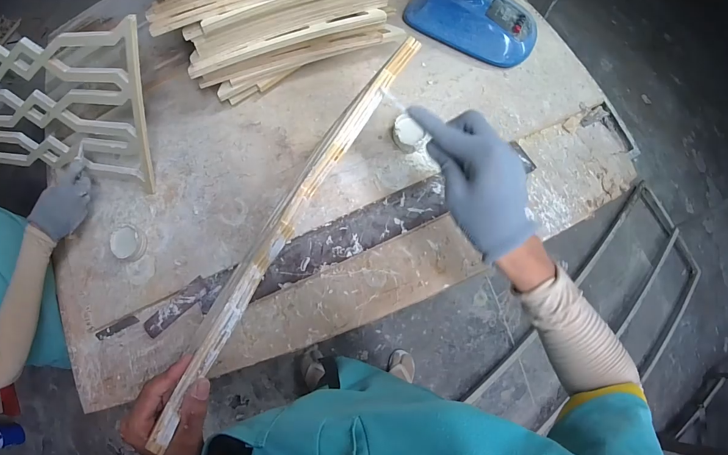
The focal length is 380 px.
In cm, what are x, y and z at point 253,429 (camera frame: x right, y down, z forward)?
(-8.7, 16.6, 26.5)

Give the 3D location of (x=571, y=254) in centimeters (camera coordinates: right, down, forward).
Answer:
(92.6, 11.4, 148.1)

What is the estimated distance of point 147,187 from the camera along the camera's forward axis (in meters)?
0.585

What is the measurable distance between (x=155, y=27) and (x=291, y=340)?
0.504 meters

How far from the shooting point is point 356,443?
24.5cm

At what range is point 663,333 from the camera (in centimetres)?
143.3

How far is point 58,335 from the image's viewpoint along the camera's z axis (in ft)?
1.768

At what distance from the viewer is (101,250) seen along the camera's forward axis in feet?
1.838

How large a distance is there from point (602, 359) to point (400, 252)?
14.29 inches

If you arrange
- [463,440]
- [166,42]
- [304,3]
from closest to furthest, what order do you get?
[463,440] < [304,3] < [166,42]

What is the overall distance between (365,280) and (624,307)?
5.090 feet

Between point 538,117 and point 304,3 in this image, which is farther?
point 538,117

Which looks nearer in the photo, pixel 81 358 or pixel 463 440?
pixel 463 440

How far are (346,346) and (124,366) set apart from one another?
0.923 m

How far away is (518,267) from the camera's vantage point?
0.298 meters

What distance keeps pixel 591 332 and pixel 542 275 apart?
87 mm

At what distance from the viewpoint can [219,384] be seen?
50.55 inches

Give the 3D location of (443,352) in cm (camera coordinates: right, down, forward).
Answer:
(31.0, 47.2, 136.1)

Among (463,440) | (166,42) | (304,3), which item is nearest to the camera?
(463,440)

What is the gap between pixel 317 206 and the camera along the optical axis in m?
0.612

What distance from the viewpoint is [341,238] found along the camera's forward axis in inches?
23.69

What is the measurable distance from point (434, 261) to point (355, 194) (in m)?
0.171
